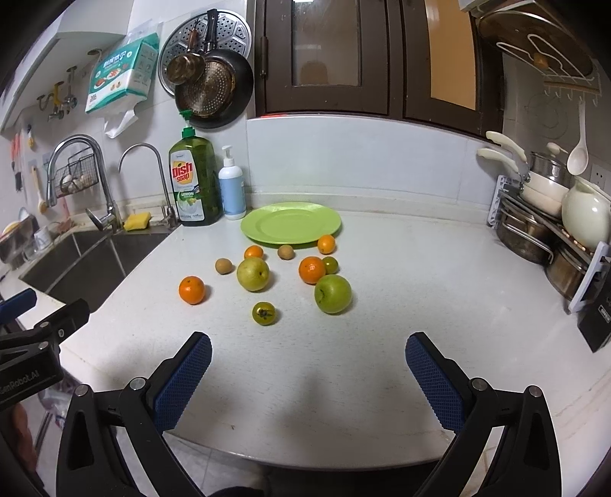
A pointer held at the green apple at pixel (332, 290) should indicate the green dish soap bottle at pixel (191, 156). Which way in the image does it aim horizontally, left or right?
Left.
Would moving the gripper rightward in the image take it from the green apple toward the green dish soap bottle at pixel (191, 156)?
No.
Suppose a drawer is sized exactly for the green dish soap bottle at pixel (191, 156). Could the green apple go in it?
Yes.
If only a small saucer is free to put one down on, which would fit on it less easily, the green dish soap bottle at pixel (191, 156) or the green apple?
The green dish soap bottle.
